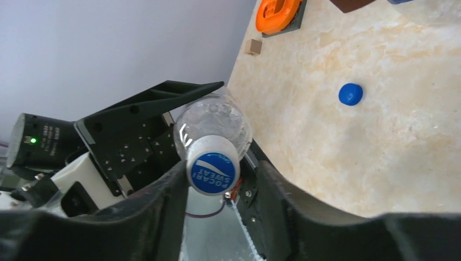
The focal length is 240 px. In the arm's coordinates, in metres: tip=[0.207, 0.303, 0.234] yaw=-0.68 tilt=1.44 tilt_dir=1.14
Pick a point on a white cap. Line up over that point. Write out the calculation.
White cap: pixel (213, 162)
Where the gripper would land: (412, 193)
Gap right in the image ≈ 0.016 m (as if seen from straight overhead; perspective puts the point's pixel left of the landing spot)
Gap up in the image ≈ -0.006 m (as if seen from straight overhead; perspective puts the point's pixel above the landing spot)
Image right, in the arm's axes = (cos(yaw), sin(yaw)) = (cos(-0.68), sin(-0.68)) = (0.778, -0.629)
Image up, in the arm's axes = (-sin(yaw), cos(yaw)) = (0.629, 0.778)
Move = gap right · image right + gap up · image up = 0.016 · (0.778, -0.629) + (-0.006) · (0.629, 0.778) = (0.009, -0.015) m
Target = tip + move = (0.207, 0.303) + (0.009, -0.015) = (0.216, 0.288) m
Length of the move = √(0.009² + (-0.015)²) = 0.017 m
Lined up before the move (within 0.02 m)? 0.017 < 0.02, so yes
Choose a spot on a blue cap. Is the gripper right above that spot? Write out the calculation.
Blue cap: pixel (351, 92)
Where the gripper would land: (412, 193)
Gap right in the image ≈ -0.027 m
Gap up in the image ≈ 0.135 m
Image right, in the arm's axes = (cos(yaw), sin(yaw)) = (cos(-0.68), sin(-0.68)) = (0.778, -0.629)
Image up, in the arm's axes = (-sin(yaw), cos(yaw)) = (0.629, 0.778)
Move = gap right · image right + gap up · image up = -0.027 · (0.778, -0.629) + 0.135 · (0.629, 0.778) = (0.064, 0.122) m
Target = tip + move = (0.207, 0.303) + (0.064, 0.122) = (0.271, 0.425) m
Length of the move = √(0.064² + 0.122²) = 0.138 m
Lined up (within 0.02 m)? 0.138 ≥ 0.02, so no
